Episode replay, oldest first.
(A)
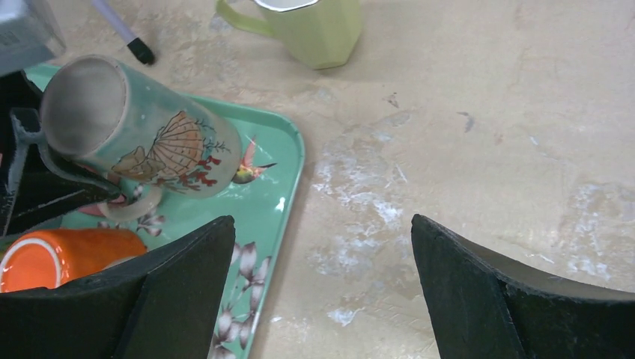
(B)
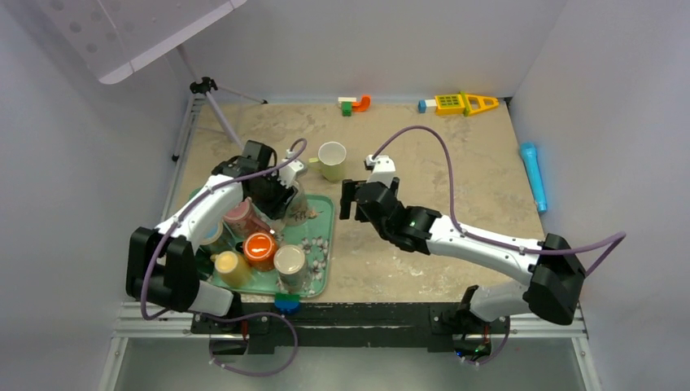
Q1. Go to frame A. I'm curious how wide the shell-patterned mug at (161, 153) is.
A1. about 74mm

